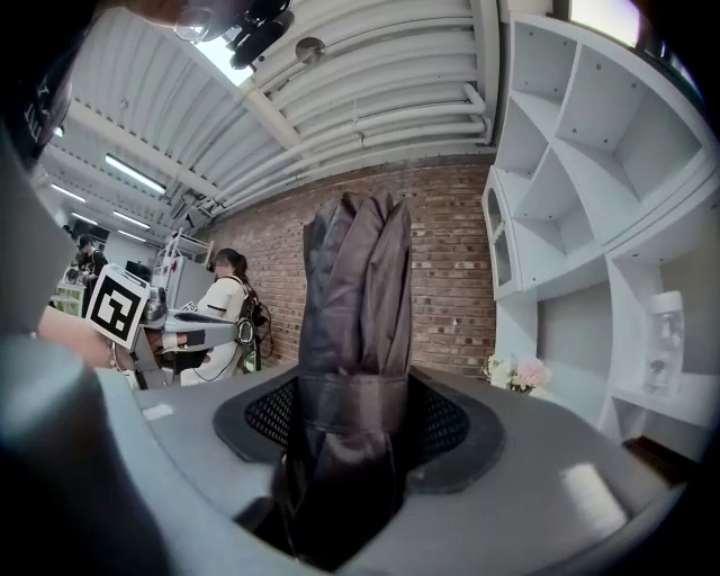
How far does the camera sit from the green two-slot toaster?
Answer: no green two-slot toaster in view
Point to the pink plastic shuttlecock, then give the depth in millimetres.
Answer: no pink plastic shuttlecock visible
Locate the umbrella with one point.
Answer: (351,327)
